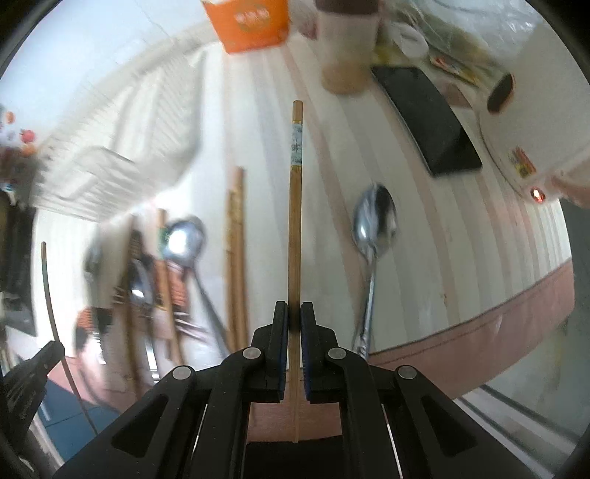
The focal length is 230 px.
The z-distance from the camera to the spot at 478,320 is 15 centimetres.
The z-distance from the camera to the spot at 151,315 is 18 centimetres.
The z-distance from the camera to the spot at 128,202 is 21 centimetres.
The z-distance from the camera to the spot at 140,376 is 18 centimetres.
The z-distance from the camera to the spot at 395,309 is 16 centimetres.
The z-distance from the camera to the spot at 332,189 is 18 centimetres.
